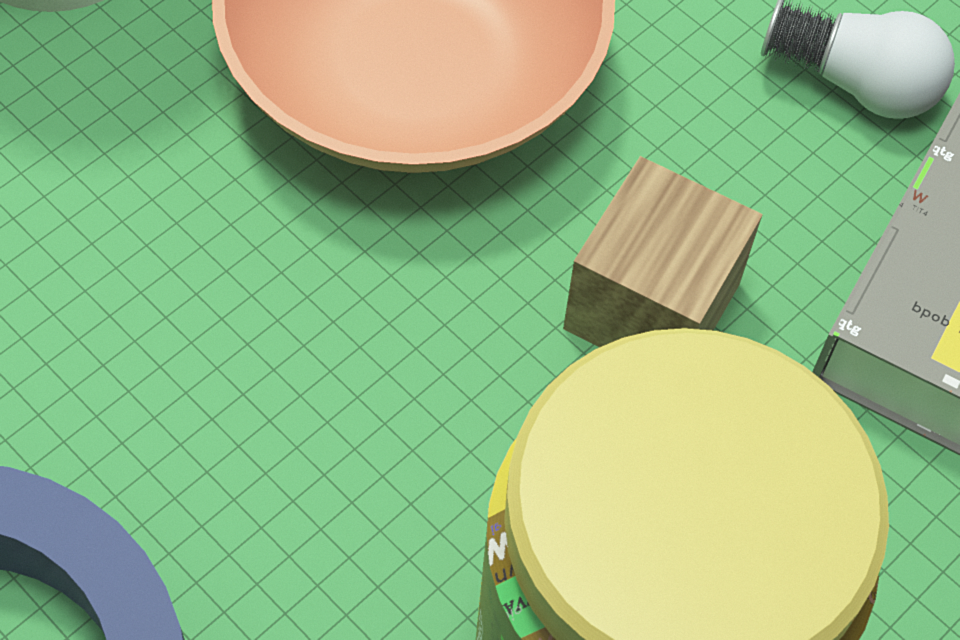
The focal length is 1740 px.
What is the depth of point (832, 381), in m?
0.42
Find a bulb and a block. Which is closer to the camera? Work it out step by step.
Bulb: at (869, 55), depth ≈ 43.9 cm
Block: at (659, 258), depth ≈ 39.6 cm
Comparison: 39.6 < 43.9
Answer: block
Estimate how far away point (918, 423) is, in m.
0.41
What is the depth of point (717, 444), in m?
0.30
